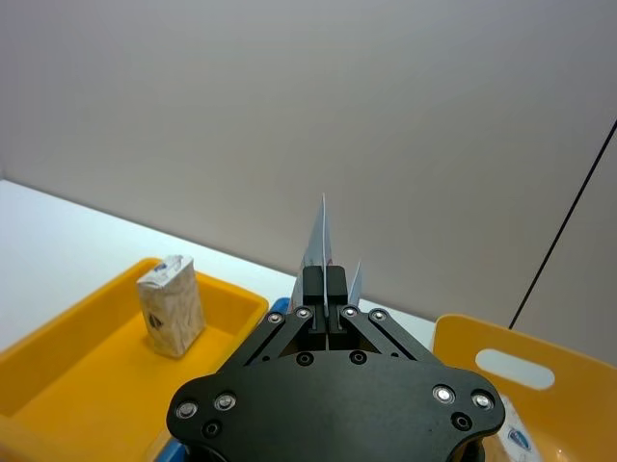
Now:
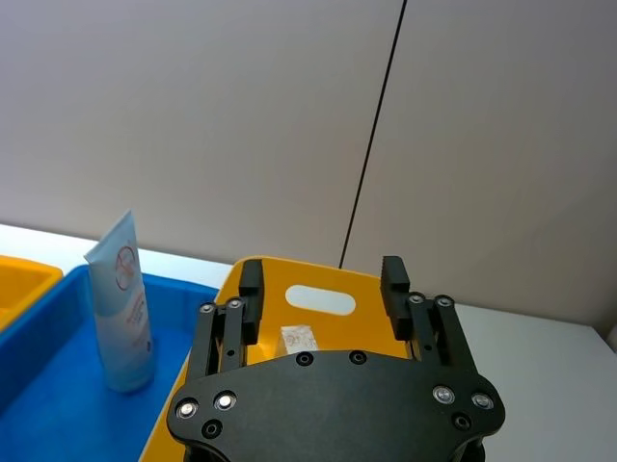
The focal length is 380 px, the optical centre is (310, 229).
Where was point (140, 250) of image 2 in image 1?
hidden
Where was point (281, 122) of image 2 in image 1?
[473, 176]
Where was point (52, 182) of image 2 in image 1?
[239, 214]
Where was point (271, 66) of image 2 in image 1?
[474, 122]
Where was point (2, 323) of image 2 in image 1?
[232, 352]
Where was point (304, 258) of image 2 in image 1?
[470, 313]
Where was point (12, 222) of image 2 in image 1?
[198, 245]
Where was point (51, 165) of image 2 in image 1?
[242, 199]
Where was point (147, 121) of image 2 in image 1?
[338, 167]
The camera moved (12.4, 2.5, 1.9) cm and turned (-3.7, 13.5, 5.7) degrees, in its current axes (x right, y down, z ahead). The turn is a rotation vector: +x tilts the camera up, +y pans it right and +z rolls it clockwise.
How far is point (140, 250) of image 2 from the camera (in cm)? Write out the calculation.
Same point in image 1: hidden, so can't triangulate
Estimated depth ≈ 61.2 cm
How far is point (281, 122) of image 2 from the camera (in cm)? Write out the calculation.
Same point in image 1: (473, 176)
Lens distortion: small
Corrected for the turn = (473, 176) rotated by (3.7, -13.5, -5.7) degrees = (370, 144)
Disparity in x = 370 - 281 = 89 px
Pixels from centre = 370 - 310 = 60 px
Depth = (focal length * move right - pixels from centre * move ahead) / disparity = (380 * 12.4 - 60 * 1.9) / 89 = (4712 - 114) / 89 = 4598 / 89 = 51.7 cm
